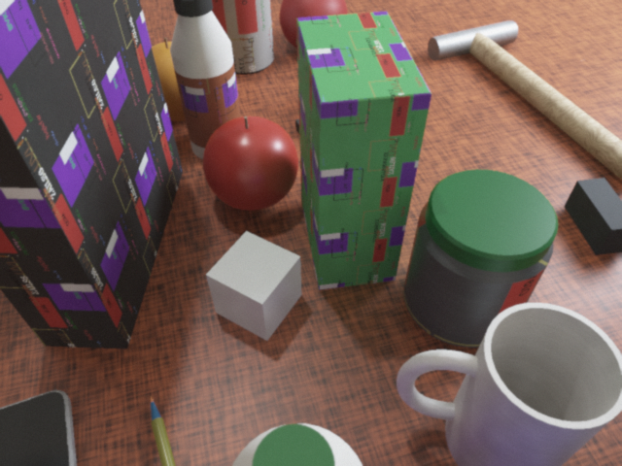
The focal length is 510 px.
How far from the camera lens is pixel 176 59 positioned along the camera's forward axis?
16.74 inches

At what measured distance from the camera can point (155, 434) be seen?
0.316 m

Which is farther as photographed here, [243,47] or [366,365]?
[243,47]

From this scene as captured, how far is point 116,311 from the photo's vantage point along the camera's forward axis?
13.39 inches

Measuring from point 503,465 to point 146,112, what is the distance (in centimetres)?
33.0

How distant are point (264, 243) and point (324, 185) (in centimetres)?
7.5

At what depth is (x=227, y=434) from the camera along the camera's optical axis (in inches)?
12.67

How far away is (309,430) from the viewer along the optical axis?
0.632 feet

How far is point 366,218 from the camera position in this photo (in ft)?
1.122

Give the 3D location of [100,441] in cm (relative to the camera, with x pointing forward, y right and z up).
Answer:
(31.9, -13.1, -12.9)

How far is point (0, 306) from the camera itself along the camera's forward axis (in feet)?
1.269

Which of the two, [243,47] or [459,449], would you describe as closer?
[459,449]

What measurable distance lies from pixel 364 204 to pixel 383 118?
6.6cm

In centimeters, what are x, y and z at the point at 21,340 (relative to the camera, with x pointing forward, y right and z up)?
(36.7, -20.6, -7.7)

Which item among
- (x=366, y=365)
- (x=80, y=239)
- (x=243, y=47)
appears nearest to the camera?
(x=80, y=239)

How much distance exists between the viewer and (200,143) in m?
0.484

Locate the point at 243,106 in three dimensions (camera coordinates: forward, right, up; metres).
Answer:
(0.558, -0.073, 0.137)

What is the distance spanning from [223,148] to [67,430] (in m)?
0.223

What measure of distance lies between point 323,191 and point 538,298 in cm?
19.4

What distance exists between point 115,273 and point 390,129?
198mm

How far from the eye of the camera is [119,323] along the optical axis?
34.5cm

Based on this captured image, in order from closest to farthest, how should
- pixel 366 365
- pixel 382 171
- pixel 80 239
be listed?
1. pixel 80 239
2. pixel 382 171
3. pixel 366 365

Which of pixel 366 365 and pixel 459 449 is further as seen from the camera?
pixel 366 365
